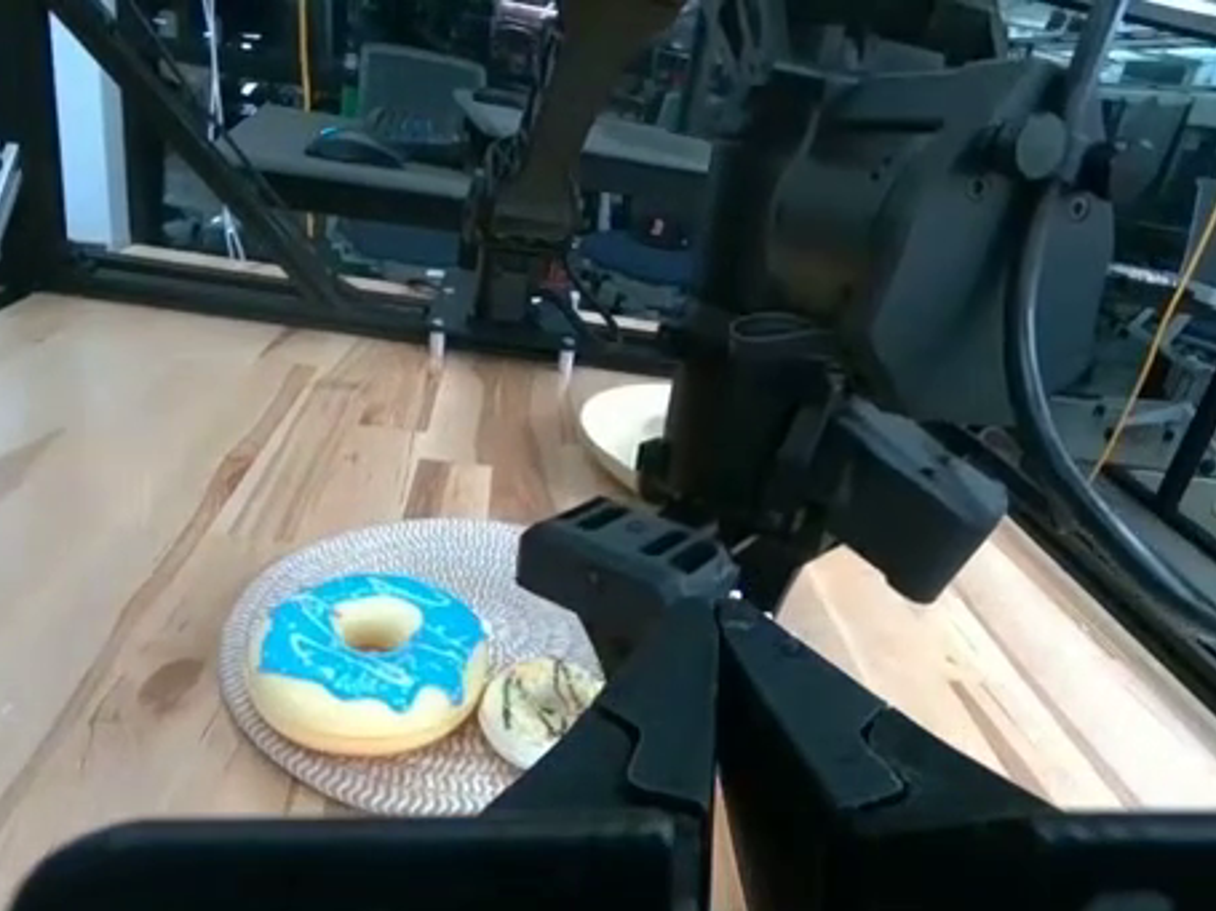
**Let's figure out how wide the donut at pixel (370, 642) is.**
0.081 meters wide.

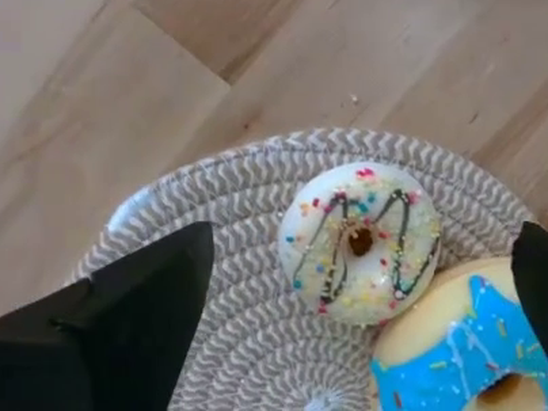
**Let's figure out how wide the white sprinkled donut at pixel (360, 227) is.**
0.046 meters wide.

